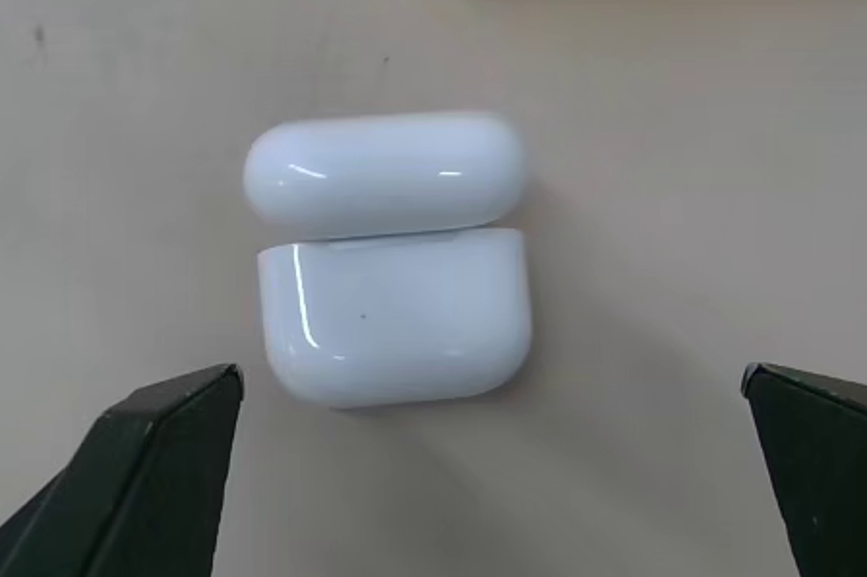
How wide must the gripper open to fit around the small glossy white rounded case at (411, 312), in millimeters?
roughly 45 millimeters
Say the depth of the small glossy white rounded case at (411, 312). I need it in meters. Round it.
roughly 0.13 meters
